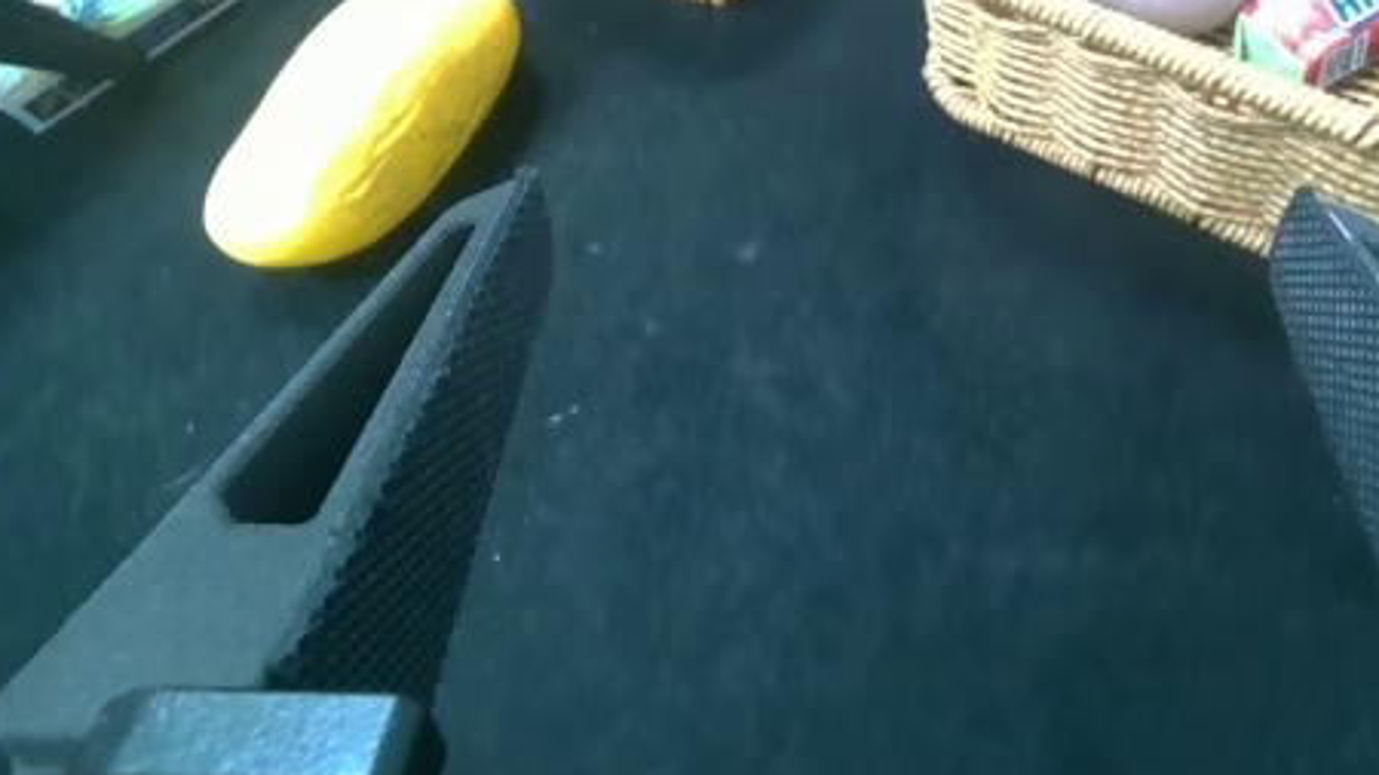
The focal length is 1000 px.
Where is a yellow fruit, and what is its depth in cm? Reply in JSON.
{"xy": [384, 90], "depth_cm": 30.8}
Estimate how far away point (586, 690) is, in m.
0.249
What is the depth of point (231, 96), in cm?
38.0
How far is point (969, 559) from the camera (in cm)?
24.6
